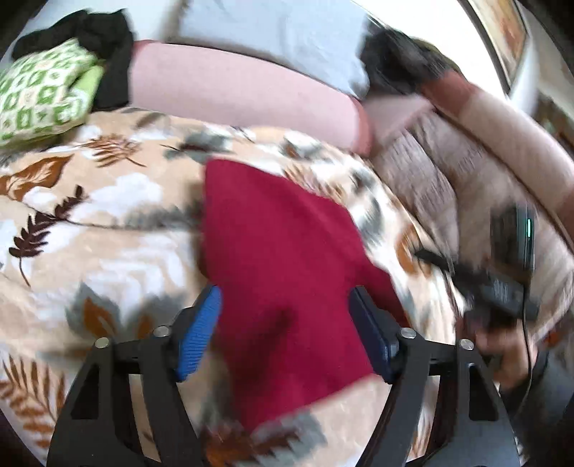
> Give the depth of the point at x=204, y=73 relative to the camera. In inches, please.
14.2
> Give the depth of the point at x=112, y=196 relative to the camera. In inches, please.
8.7
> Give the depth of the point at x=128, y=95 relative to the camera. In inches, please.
11.6
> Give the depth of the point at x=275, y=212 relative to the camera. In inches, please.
9.0
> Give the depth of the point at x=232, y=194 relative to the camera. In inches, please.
8.8
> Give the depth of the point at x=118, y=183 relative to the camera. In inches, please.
9.3
